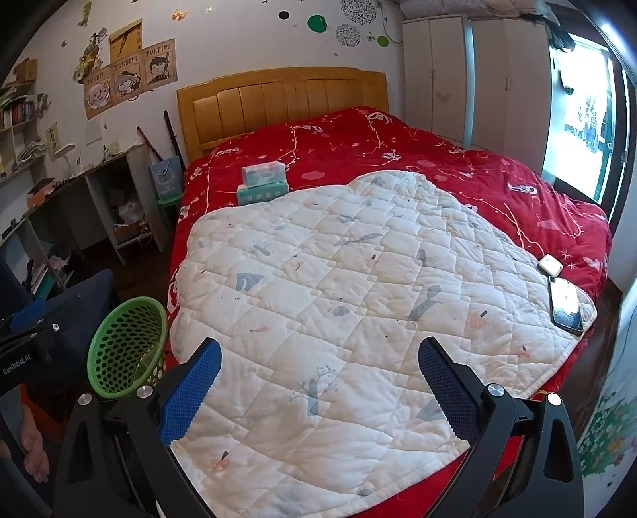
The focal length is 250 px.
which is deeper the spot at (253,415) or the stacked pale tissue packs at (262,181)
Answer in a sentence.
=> Given the spot at (253,415) and the stacked pale tissue packs at (262,181), the farther one from the lens is the stacked pale tissue packs at (262,181).
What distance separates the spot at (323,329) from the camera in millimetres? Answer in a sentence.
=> Measured from the camera, the spot at (323,329) is 309 millimetres away.
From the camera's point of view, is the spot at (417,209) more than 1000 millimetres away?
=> No
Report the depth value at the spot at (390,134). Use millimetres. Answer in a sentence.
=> Looking through the camera, the spot at (390,134) is about 1408 millimetres away.
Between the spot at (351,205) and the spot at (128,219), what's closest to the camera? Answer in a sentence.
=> The nearer to the camera, of the spot at (351,205) and the spot at (128,219), is the spot at (351,205).
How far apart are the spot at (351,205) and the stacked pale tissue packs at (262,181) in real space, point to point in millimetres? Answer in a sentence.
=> The direct distance between the spot at (351,205) and the stacked pale tissue packs at (262,181) works out to 271 millimetres.
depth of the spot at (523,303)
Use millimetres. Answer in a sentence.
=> In camera coordinates, the spot at (523,303) has a depth of 297 millimetres.
